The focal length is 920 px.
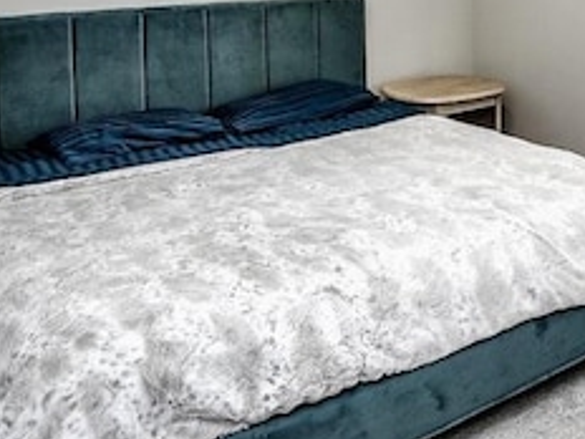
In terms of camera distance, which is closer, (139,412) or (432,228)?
(139,412)

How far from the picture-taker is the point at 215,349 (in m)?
2.19

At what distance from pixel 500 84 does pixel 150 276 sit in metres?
3.12

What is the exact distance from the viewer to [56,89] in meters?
4.04

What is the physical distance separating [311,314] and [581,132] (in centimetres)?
292

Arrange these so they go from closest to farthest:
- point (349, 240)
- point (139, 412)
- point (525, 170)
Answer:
point (139, 412), point (349, 240), point (525, 170)

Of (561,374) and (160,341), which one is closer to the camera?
(160,341)

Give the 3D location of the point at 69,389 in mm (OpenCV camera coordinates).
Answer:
(-442, 340, 2077)

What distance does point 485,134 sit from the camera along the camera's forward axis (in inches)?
147

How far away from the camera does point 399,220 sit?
2714 mm

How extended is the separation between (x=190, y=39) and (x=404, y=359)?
2337mm

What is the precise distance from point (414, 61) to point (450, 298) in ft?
9.50

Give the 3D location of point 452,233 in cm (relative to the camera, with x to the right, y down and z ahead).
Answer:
(46, 4, 262)

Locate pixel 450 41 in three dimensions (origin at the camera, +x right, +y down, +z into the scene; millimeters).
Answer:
(919, -1041, 5260)

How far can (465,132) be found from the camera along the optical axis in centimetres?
378

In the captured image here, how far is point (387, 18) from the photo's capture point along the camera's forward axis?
197 inches

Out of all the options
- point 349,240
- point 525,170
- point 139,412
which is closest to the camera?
point 139,412

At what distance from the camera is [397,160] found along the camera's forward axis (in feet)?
11.2

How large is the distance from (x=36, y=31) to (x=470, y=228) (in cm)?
219

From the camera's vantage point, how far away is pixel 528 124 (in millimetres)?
5062

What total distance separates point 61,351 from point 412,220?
104cm

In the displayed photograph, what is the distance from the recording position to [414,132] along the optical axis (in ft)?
12.6
